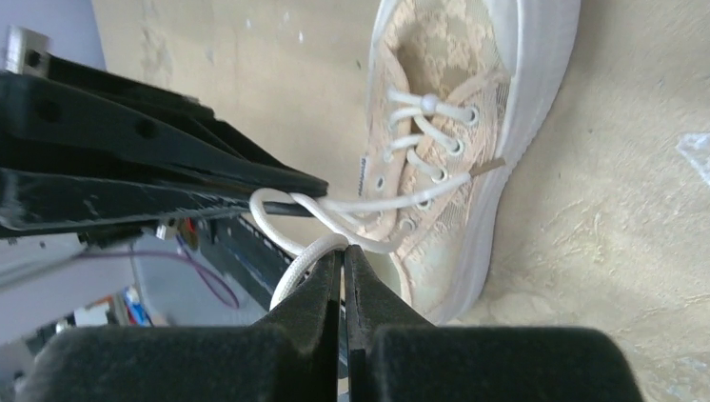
If I'm looking through this camera, how far away is the surface at (341,144)? Report lengths in centimetres.
Answer:
about 33 cm
If I'm looking through this camera, how far away is the surface at (62,71)? Report lengths in centimetres.
Answer:
about 17 cm
If I'm looking through this camera, how far away is the surface at (40,135)? Report lengths in centimetres.
Answer:
about 14 cm
If I'm looking through this camera, how far away is the surface at (357,116)? Report lengths in centimetres.
Answer:
about 31 cm
